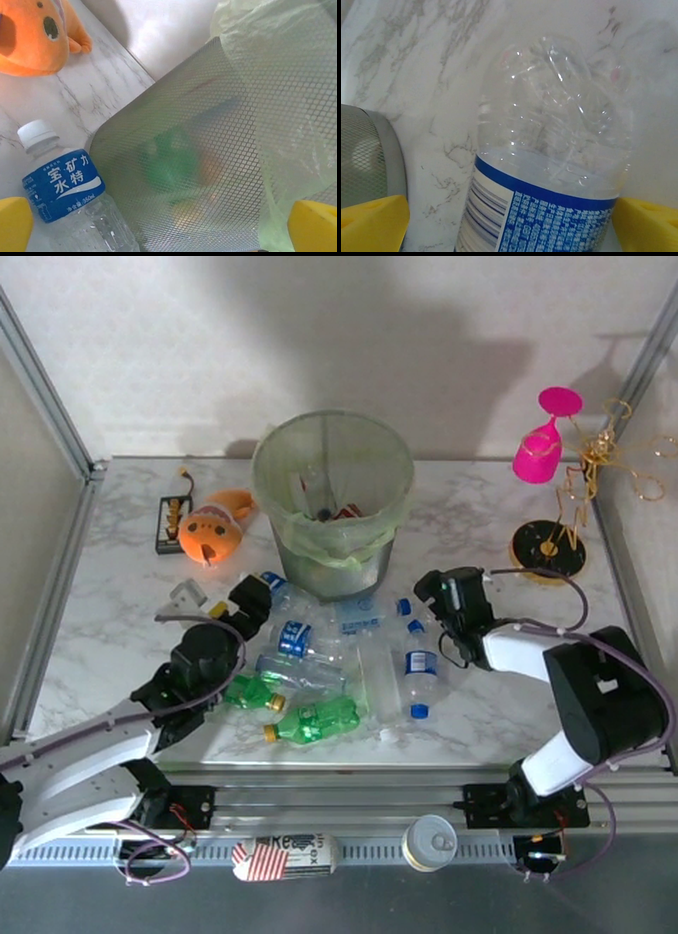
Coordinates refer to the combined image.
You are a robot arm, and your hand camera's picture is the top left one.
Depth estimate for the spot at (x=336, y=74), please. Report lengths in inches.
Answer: 6.1 inches, roughly.
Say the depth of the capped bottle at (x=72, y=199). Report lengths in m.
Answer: Looks like 0.210 meters.
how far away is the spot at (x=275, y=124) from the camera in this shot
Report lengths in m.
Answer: Around 0.175 meters.
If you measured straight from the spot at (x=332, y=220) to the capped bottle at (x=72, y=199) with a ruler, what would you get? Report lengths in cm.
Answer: roughly 18.9 centimeters
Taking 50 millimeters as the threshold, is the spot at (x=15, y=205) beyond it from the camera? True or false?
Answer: True
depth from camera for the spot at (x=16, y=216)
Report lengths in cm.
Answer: The depth is 8.5 centimeters.
